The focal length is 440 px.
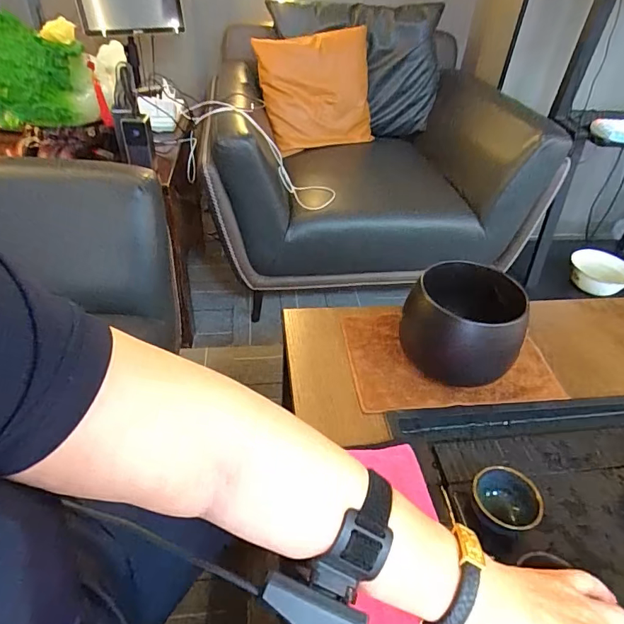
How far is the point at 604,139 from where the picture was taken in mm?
1291

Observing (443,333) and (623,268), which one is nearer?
(443,333)

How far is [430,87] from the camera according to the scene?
1.718 metres

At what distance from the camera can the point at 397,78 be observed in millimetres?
1636

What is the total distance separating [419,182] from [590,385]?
1020 millimetres

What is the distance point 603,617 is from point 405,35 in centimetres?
166.2

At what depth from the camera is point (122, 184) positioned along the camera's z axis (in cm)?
82.6

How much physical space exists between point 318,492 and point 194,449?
8.5 cm

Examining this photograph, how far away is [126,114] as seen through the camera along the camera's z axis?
97.8cm

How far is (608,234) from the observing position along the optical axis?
5.990 feet

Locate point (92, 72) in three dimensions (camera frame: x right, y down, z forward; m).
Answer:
(-0.499, -0.544, 1.008)

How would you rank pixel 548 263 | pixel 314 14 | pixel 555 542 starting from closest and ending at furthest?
pixel 555 542 < pixel 314 14 < pixel 548 263

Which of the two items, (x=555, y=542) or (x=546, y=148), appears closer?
(x=555, y=542)

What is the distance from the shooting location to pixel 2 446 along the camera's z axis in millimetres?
186

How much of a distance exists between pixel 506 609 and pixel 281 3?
1.711 m

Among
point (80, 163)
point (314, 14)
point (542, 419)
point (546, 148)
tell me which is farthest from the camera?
point (314, 14)

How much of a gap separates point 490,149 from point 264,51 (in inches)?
31.42

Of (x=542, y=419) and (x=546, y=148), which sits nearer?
(x=542, y=419)

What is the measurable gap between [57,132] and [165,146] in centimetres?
26.7

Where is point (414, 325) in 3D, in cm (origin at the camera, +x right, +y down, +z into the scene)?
(12.9, 1.7, 56.1)

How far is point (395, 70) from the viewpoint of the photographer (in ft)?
5.286

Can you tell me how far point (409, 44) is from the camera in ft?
5.078

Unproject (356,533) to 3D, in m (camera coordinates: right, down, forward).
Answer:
(0.028, 0.138, 0.276)
